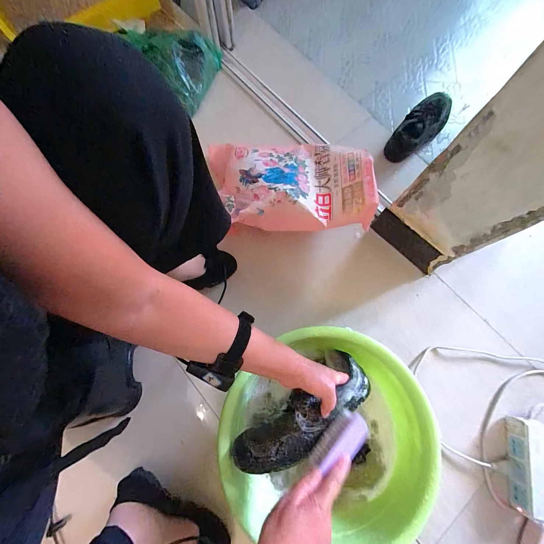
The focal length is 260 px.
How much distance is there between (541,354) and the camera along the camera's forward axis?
1.928 feet

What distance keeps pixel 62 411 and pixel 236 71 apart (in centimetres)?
90.0

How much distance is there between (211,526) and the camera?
477 mm

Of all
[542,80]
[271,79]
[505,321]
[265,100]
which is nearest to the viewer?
[542,80]

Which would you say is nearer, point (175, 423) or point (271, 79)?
point (175, 423)

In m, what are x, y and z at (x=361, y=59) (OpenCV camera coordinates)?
(0.279, -0.659, 0.806)

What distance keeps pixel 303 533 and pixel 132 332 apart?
0.29 meters

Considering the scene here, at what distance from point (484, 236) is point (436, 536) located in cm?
58.2

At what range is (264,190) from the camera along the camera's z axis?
550 millimetres

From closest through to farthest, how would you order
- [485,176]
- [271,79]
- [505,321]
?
1. [485,176]
2. [505,321]
3. [271,79]

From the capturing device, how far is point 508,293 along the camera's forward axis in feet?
2.03

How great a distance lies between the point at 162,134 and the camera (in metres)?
0.23

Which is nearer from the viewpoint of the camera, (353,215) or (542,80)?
(542,80)

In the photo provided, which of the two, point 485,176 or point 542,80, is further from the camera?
point 485,176

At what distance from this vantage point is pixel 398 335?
0.62m

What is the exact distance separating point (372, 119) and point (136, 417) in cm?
96.8

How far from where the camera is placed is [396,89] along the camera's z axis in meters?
0.77

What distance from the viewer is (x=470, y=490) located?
0.53 metres

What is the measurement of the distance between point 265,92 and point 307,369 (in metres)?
0.77

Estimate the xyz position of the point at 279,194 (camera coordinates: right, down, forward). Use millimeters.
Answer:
(16, -160, 534)

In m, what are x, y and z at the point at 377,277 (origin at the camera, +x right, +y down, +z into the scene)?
(0.264, 0.014, 0.654)

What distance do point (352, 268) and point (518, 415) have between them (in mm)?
458

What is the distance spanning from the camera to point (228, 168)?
2.111 ft
